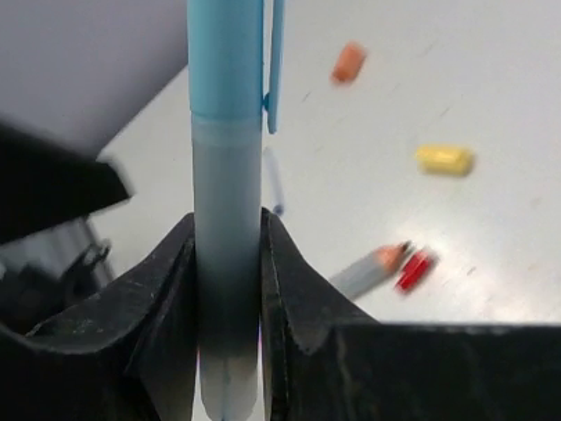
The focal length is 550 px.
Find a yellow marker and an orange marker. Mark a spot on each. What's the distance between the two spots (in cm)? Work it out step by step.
Yellow marker: pixel (441, 159), depth ≈ 48.1 cm
Orange marker: pixel (352, 57), depth ≈ 60.2 cm
Difference across the image ≈ 12.6 cm
Depth difference = 60.2 - 48.1 = 12.1 cm
Straight-line distance = √(difference across the image² + depth difference²) = √(12.6² + 12.1²) = 17.5 cm
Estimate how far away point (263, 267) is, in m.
0.104
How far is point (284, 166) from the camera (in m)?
0.595
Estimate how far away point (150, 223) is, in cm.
66.0
